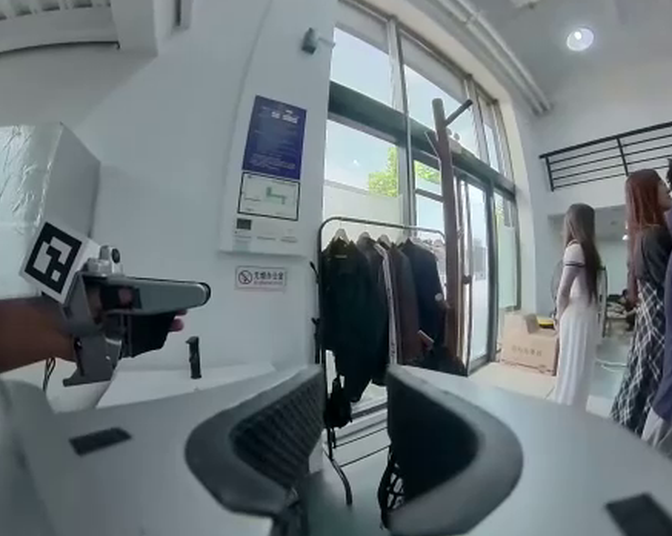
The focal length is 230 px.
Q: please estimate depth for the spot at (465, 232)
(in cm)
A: 233.6 centimetres
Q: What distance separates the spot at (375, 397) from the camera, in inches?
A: 64.8 inches
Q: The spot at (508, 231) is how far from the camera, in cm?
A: 303.7 centimetres
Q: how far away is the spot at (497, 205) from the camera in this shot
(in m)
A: 2.882 metres
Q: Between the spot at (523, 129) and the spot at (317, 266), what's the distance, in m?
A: 4.716 metres
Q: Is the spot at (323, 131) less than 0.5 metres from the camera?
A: No
